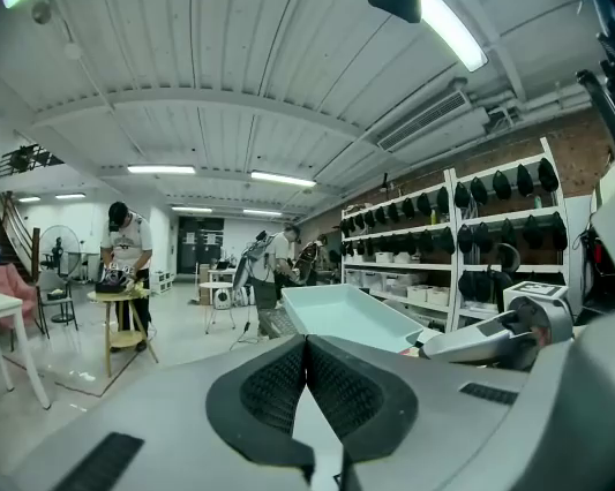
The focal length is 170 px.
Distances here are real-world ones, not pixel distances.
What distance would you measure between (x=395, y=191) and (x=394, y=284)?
1444 mm

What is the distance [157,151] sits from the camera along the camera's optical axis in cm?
244.2

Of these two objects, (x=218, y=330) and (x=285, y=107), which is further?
(x=218, y=330)

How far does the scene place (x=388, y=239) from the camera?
2.332 meters

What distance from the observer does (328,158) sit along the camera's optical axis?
3.213 meters

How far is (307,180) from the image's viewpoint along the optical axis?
10.945 ft

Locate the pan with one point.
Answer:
(349, 314)

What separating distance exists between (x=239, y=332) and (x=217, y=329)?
37.6 centimetres

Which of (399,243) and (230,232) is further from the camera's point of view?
(230,232)

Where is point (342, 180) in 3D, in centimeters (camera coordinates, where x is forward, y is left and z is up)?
(421.6, -87.0, 164.0)

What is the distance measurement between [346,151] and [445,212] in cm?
187.2

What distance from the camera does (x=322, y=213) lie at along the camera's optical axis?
5461 mm

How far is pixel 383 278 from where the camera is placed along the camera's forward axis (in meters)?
2.386

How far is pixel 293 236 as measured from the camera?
232.7 cm

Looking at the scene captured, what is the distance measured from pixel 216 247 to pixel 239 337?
11.991 ft

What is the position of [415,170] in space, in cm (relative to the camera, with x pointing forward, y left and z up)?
(263.1, -187.0, 131.4)

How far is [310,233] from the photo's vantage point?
19.148ft

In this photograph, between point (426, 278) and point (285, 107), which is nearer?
point (285, 107)
